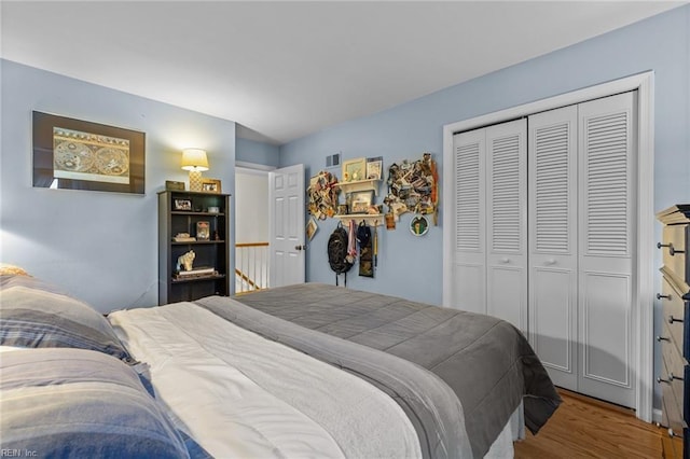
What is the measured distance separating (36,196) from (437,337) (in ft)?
11.0

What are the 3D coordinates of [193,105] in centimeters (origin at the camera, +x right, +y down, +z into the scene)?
(-162, -134, 345)

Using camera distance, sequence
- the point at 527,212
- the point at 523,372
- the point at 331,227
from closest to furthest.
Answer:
the point at 523,372, the point at 527,212, the point at 331,227

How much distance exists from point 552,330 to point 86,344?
287 cm

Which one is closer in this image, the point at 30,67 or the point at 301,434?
the point at 301,434

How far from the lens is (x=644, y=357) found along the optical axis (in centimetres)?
208

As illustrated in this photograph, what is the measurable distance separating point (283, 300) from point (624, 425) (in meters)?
2.30

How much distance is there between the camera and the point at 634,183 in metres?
2.16

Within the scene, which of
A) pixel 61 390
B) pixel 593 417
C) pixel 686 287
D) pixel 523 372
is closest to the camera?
pixel 61 390

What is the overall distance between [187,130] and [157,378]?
327 cm

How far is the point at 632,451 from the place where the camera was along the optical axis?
176 centimetres

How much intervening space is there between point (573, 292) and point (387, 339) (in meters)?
1.85

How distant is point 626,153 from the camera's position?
7.17ft

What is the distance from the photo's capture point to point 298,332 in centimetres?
141

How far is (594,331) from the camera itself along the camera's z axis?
2.30m

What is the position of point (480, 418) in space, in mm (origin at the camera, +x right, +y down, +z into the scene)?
(464, 649, 1103)

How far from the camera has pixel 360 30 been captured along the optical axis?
2199 mm

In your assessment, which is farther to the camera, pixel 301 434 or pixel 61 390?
pixel 301 434

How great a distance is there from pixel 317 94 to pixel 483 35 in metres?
1.59

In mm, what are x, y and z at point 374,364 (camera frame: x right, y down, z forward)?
(99, 452, 1073)

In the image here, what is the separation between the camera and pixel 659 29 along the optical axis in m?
2.07

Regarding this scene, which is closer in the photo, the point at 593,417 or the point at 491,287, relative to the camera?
the point at 593,417

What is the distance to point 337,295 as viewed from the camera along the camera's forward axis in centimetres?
223
